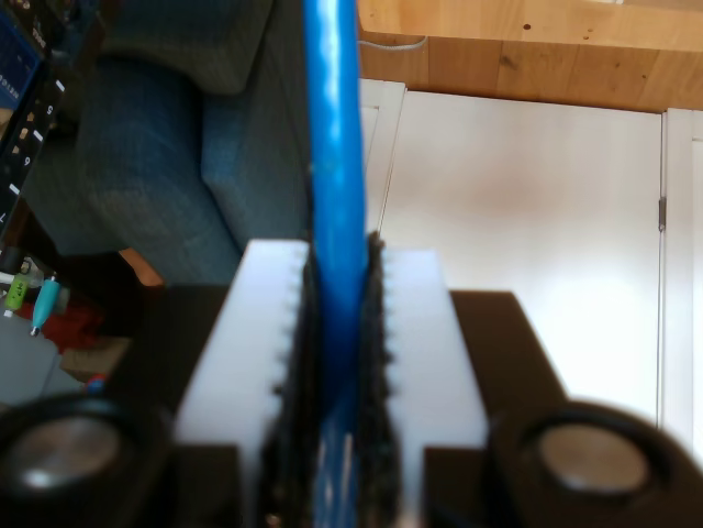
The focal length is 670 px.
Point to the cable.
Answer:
(335, 220)

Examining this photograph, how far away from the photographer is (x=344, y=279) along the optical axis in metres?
0.101

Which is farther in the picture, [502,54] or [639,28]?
[502,54]

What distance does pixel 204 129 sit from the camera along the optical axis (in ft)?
3.799

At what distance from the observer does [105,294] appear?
2682 mm

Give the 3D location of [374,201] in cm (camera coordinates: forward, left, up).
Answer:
(186.0, -4.0, 16.6)

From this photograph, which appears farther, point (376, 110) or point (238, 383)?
point (376, 110)

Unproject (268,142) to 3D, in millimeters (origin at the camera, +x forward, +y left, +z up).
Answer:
(1317, 179, 234)

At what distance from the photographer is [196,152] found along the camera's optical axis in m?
1.118

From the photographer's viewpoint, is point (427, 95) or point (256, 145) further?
point (427, 95)

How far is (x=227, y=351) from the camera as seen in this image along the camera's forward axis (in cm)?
7.8

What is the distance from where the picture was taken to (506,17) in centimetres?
68.7

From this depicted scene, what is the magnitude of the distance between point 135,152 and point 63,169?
0.451 m

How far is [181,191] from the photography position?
1073 mm

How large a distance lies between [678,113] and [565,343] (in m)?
0.746

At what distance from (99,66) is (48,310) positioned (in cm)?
186.0

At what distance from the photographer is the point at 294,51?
1447mm

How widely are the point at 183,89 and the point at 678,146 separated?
1347 millimetres
